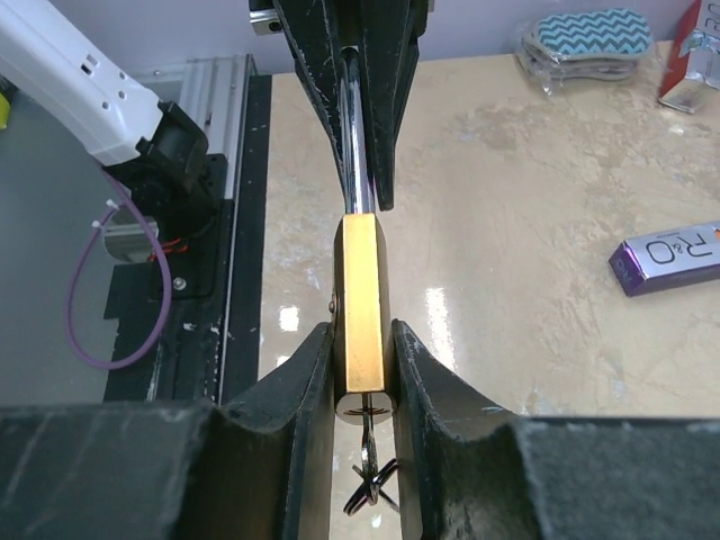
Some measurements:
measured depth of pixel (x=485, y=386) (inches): 16.6
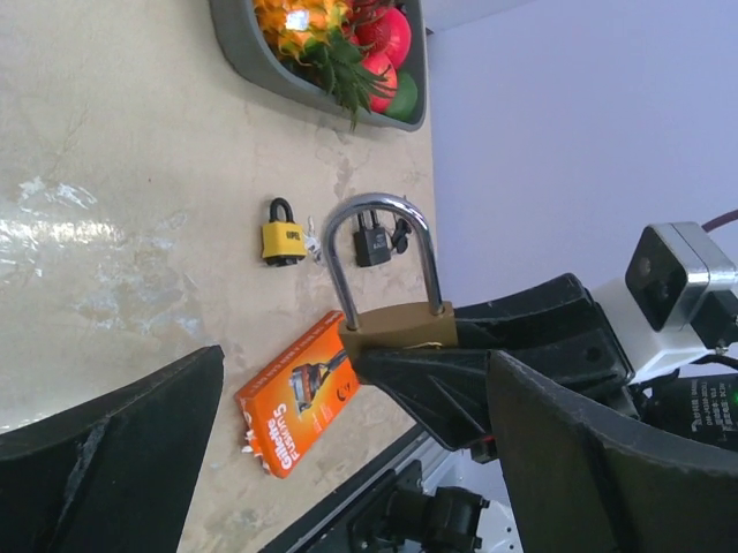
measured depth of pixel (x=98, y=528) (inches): 3.2
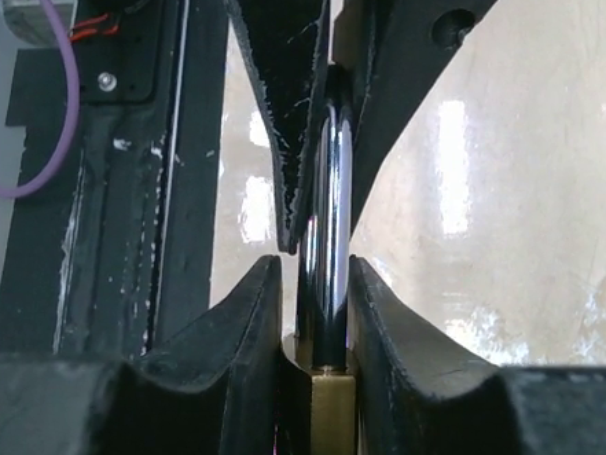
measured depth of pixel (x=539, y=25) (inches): 15.2
